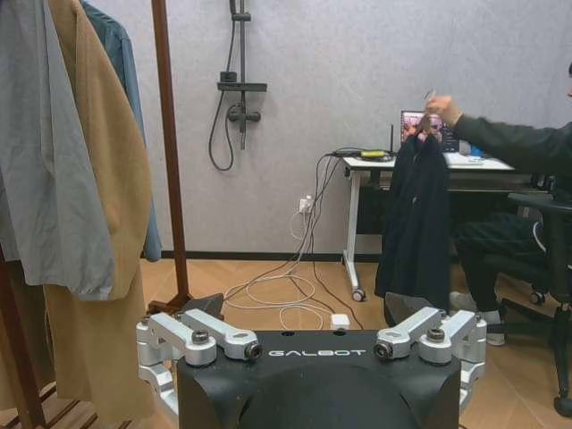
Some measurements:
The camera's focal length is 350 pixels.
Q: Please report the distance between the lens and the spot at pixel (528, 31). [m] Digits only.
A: 1.979
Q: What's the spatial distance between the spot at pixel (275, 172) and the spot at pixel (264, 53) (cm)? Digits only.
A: 69.4
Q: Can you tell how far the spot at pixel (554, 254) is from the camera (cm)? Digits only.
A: 117.9
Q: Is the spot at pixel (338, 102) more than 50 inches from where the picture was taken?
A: Yes.
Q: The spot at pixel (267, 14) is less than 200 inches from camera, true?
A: Yes.
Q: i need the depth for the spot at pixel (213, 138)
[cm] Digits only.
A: 215.6
